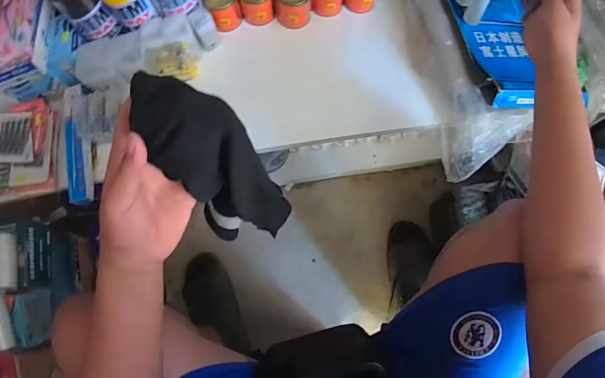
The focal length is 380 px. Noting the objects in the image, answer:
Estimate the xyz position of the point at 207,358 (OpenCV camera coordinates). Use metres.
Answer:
(-0.121, 0.221, 0.453)

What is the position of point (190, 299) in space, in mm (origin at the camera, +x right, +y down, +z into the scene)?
(-255, 253, 825)

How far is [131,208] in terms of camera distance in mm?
283

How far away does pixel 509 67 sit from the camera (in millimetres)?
538

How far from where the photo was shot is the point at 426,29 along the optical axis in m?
0.592

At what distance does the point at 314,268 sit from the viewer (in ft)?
2.962

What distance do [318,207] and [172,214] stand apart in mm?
610

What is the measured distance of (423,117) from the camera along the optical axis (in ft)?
1.893

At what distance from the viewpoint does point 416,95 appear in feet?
1.910

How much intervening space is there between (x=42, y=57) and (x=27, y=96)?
0.133 m

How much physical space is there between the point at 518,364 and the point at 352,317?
498 mm

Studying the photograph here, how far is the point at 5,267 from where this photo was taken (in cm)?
47.4

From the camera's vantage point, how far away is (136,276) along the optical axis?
0.305 meters

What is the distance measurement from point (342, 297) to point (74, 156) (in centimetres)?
65.7

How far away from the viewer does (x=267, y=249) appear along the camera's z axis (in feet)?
3.079

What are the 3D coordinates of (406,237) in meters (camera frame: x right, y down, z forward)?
(0.241, 0.109, 0.856)

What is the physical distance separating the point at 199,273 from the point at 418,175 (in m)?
0.569
